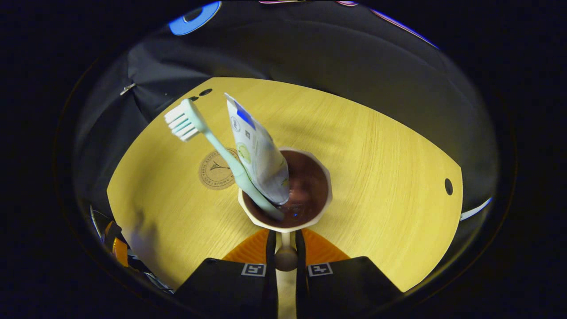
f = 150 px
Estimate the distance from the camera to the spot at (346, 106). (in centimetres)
31.6

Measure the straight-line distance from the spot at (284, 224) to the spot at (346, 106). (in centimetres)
34.2

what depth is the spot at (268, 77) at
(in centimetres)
39.1

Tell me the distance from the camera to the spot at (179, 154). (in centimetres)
26.2

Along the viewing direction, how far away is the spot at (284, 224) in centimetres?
11.6

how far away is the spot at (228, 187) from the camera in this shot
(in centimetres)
21.8

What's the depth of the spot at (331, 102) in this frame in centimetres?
32.7

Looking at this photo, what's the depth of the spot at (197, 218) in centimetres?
18.7

